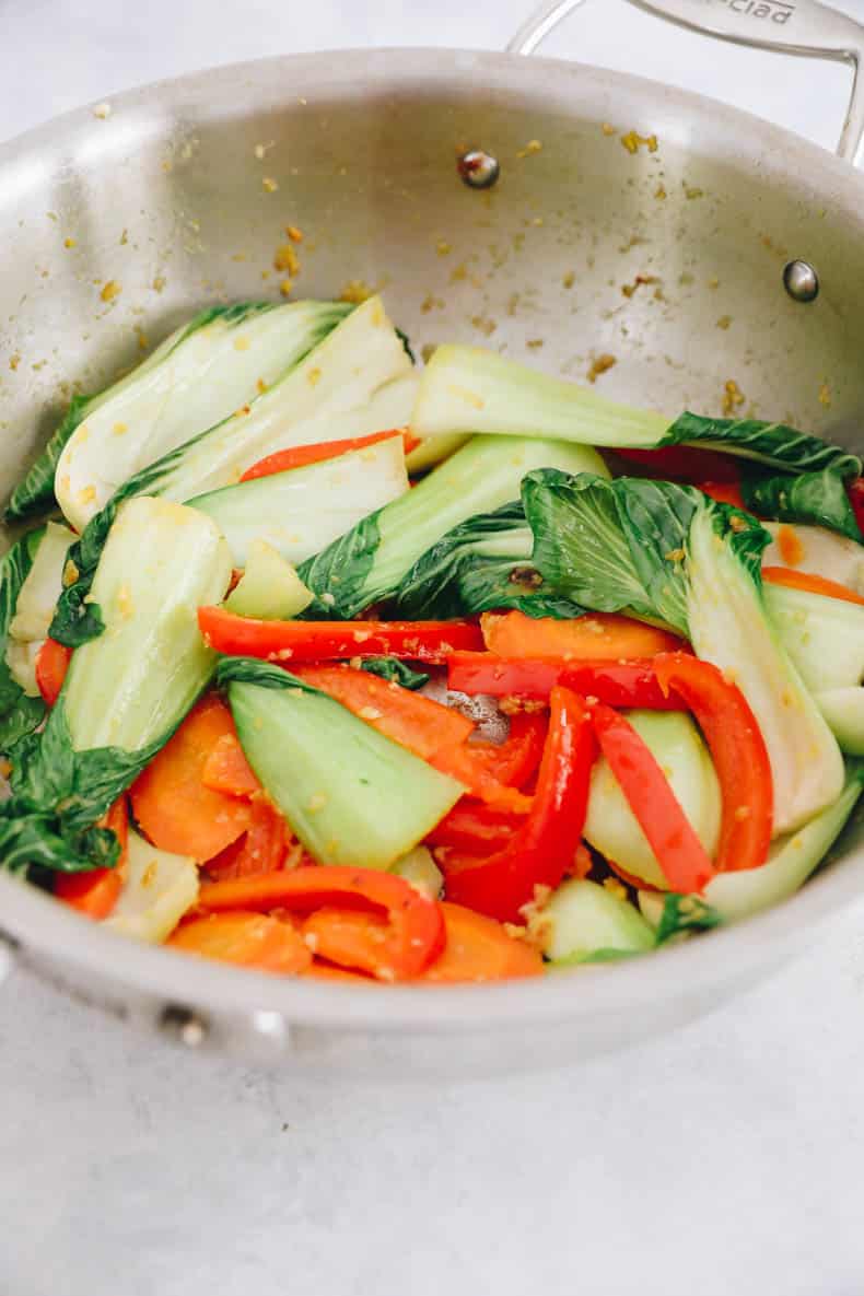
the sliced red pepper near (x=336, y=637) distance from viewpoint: 0.461m
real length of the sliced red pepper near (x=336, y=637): 0.071m
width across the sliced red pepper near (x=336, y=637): 0.010m
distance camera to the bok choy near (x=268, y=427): 0.512m
